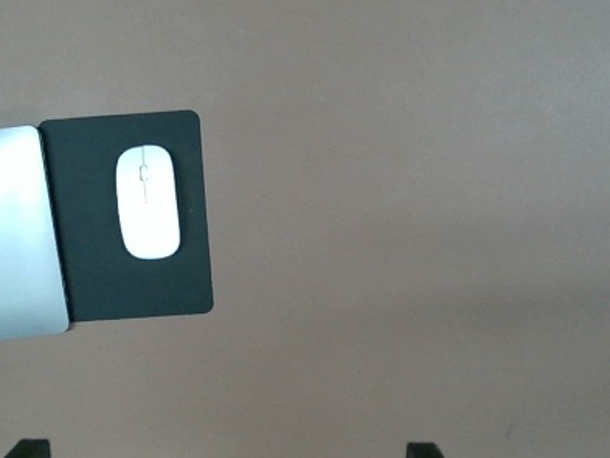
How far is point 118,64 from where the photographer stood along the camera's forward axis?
591 millimetres

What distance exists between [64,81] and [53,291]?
0.695 feet

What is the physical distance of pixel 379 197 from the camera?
0.63 meters

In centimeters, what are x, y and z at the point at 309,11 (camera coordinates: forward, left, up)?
(60.2, -0.4, 21.5)

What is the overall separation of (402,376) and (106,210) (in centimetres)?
35.6

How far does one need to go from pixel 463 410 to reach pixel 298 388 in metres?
0.18

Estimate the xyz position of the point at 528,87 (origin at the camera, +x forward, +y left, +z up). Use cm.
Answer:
(62.8, -22.6, 14.3)

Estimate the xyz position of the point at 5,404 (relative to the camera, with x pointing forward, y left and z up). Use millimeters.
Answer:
(614, 319, -187)

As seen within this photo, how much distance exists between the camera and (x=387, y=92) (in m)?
0.62

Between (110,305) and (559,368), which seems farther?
(559,368)

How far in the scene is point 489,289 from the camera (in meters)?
0.65

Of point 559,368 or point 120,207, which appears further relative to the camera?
point 559,368

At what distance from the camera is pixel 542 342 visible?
65.4cm

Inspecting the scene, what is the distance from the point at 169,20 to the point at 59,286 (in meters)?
0.29

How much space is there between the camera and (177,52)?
1.953ft

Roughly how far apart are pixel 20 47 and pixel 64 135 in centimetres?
9.6

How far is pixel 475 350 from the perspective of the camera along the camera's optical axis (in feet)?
2.13

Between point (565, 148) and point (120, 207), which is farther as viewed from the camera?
point (565, 148)

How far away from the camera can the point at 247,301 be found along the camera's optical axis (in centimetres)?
62.5

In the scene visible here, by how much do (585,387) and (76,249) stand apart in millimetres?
561

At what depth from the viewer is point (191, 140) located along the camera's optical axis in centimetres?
60.3
